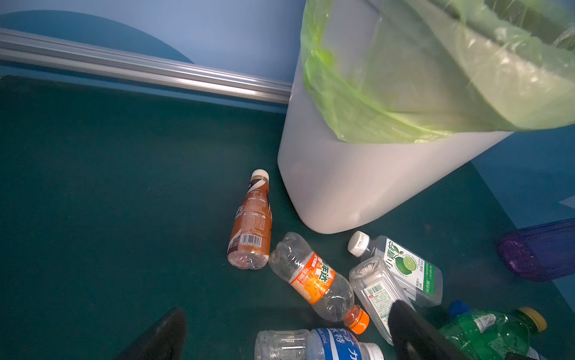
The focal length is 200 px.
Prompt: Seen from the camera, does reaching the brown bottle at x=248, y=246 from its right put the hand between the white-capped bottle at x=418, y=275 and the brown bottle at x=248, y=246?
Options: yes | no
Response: yes

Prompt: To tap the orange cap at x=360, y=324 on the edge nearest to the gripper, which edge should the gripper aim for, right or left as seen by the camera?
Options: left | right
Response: left

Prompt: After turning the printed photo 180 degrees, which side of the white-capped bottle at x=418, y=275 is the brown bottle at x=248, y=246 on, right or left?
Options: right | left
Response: right

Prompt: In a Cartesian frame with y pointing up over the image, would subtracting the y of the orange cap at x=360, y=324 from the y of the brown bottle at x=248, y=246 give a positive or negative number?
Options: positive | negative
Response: positive

